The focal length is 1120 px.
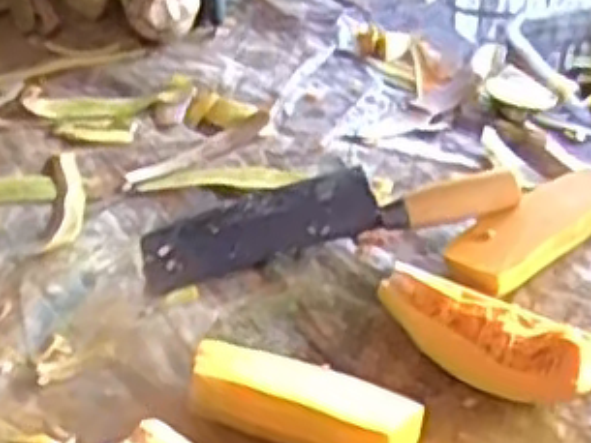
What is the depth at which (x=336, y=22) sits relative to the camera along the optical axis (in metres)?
1.08

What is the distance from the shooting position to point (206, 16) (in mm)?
1077

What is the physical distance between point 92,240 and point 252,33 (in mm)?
339

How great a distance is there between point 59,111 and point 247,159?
18.6cm

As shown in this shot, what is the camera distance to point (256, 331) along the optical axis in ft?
2.43

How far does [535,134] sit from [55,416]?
44.7 cm

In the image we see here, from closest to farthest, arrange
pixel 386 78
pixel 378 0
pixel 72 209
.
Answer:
pixel 72 209 < pixel 386 78 < pixel 378 0

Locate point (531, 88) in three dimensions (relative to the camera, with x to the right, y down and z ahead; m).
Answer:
(0.205, -0.116, 0.959)

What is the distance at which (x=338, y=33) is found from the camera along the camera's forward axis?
107.1 cm

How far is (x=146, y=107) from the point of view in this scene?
38.63 inches

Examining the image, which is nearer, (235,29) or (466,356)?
(466,356)

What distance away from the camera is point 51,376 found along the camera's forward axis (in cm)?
72.1

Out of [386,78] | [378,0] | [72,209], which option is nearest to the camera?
[72,209]

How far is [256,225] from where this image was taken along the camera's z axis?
82.3 cm

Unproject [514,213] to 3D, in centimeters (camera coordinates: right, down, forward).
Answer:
(15.5, -0.6, 78.3)

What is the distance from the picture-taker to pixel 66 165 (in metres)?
0.92

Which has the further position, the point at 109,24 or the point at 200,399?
the point at 109,24

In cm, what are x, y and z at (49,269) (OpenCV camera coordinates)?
(-17.3, 3.4, 79.8)

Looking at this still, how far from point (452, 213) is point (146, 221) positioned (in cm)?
23.2

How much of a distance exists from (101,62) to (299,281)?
1.198 ft

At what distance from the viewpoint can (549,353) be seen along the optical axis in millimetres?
653

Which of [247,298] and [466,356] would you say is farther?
[247,298]

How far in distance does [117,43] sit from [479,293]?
0.50 meters
